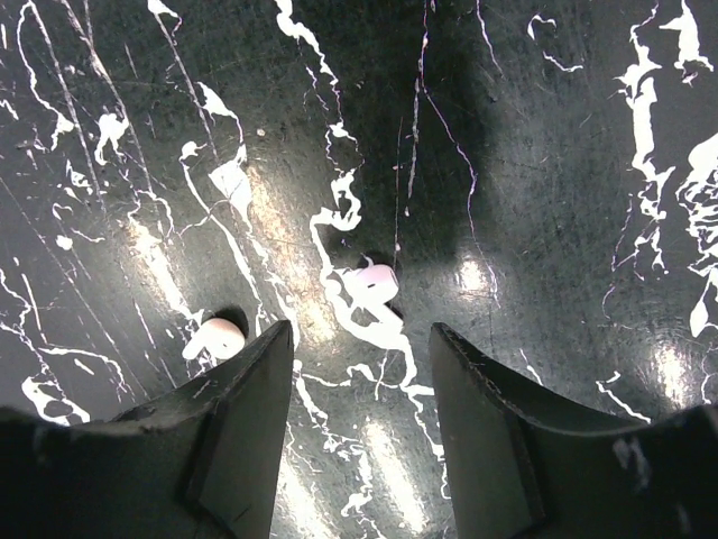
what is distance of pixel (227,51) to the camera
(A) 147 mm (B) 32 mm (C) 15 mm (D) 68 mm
A

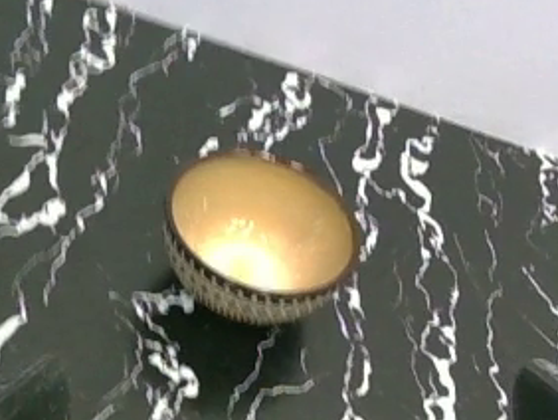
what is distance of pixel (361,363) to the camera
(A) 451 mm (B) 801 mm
A

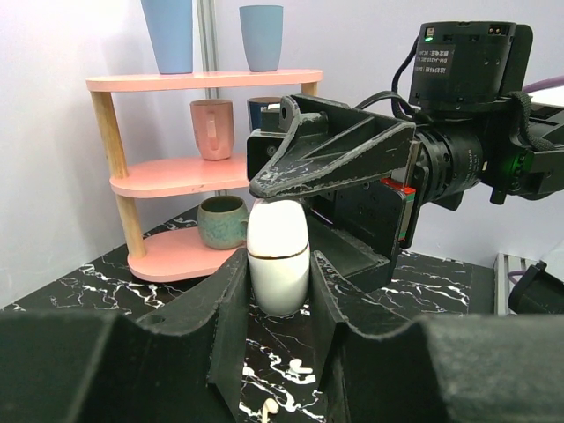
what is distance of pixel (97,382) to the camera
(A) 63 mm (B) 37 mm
B

